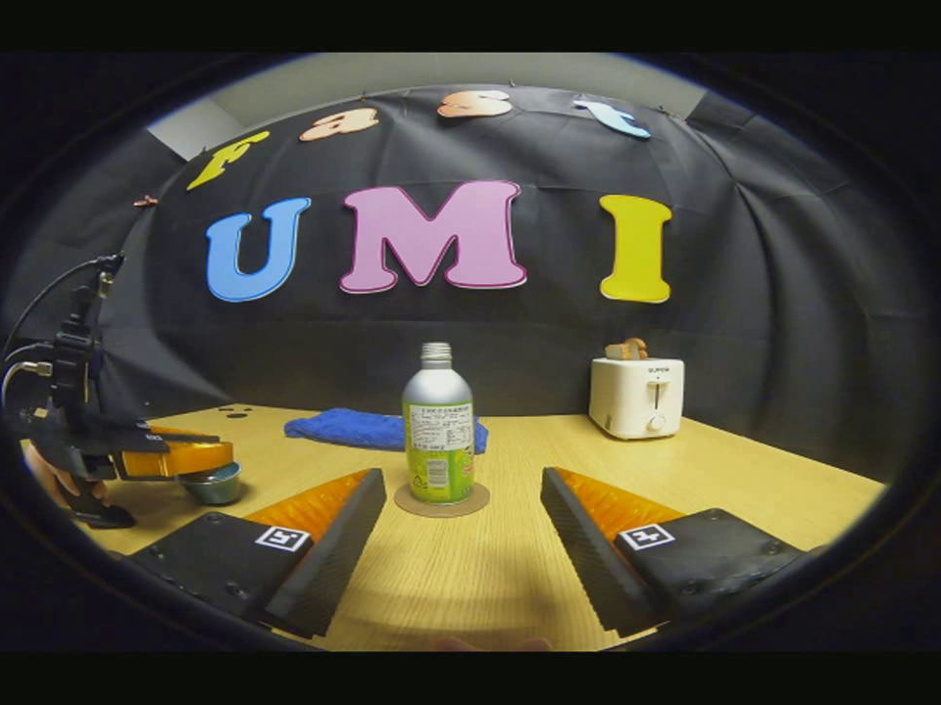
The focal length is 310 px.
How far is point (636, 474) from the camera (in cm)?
33.2
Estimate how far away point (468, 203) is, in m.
0.561
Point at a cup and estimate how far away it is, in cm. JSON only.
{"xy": [212, 483], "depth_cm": 20.5}
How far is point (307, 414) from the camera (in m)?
0.659
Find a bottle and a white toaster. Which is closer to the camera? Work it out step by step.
Bottle: at (438, 424), depth ≈ 26.7 cm
White toaster: at (636, 397), depth ≈ 44.1 cm
Comparison: 26.7 < 44.1
Closer to the camera: bottle
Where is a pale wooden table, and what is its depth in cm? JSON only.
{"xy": [500, 578], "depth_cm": 17.6}
